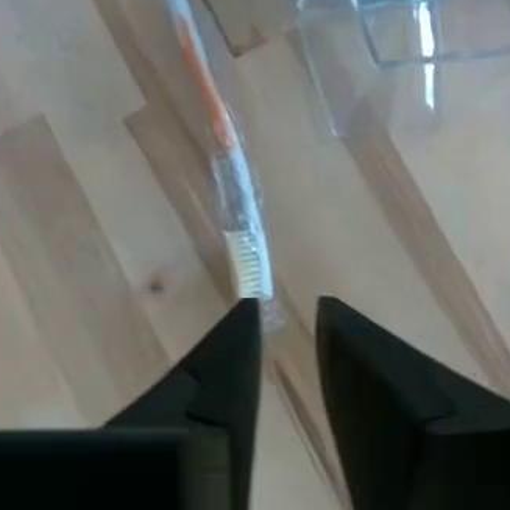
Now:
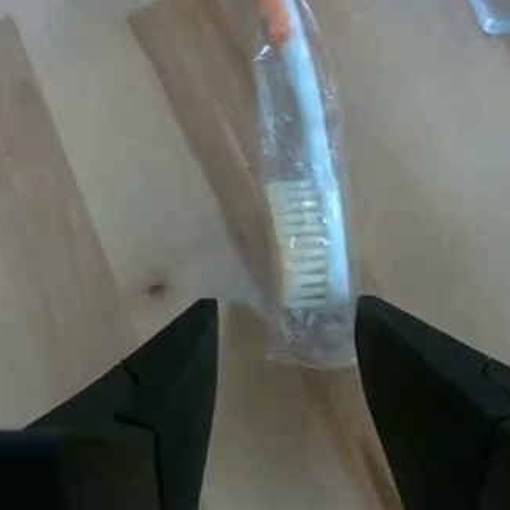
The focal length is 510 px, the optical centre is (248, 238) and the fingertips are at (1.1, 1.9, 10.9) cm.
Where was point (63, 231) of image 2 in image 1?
[93, 255]
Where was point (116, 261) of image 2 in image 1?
[129, 272]
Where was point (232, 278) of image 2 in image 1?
[201, 280]
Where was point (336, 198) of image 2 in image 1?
[259, 237]
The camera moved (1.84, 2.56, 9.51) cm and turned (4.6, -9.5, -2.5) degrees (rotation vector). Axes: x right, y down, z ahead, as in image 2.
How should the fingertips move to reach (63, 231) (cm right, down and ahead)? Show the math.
In image 1: (93, 255)
Lens distortion: small
Corrected for the turn = (93, 255) rotated by (-4.6, 9.5, 2.5) degrees = (180, 290)
Shift in x = 180 − 63 = 117 px
Pixels from centre = 180 − 248 = -68 px
Depth = (focal length × move right − pixels from centre × move ahead) / shift = (510 × 1.84 − (-68) × 9.51) / 117 = (938.4 − (-646.68)) / 117 = 1585.08 / 117 = 13.5 cm
Right of the camera = (x − centre x) × depth / focal length = (63 − 248) × 13.5 / 510 = -4.9 cm
Down from the camera = (y − centre y) × depth / focal length = (231 − 238) × 13.5 / 510 = -0.2 cm
From the fingertips = (right, down, depth) − fingertips = (-4.9, -0.2, 13.5) − (1.1, 1.9, 10.9) = (-6.0, -2.1, 2.6) cm
Between the fingers? no
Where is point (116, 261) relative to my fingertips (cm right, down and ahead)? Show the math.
In image 1: (129, 272)
Lens distortion: small
Corrected for the turn = (129, 272) rotated by (-4.6, 9.5, 2.5) degrees = (213, 309)
Shift in x = 213 − 116 = 97 px
Pixels from centre = 213 − 248 = -35 px
Depth = (focal length × move right − pixels from centre × move ahead) / shift = (510 × 1.84 − (-35) × 9.51) / 97 = (938.4 − (-332.85)) / 97 = 1271.25 / 97 = 13.1 cm
Right of the camera = (x − centre x) × depth / focal length = (116 − 248) × 13.1 / 510 = -3.4 cm
Down from the camera = (y − centre y) × depth / focal length = (261 − 238) × 13.1 / 510 = 0.6 cm
From the fingertips = (right, down, depth) − fingertips = (-3.4, 0.6, 13.1) − (1.1, 1.9, 10.9) = (-4.5, -1.3, 2.2) cm
Between the fingers? no
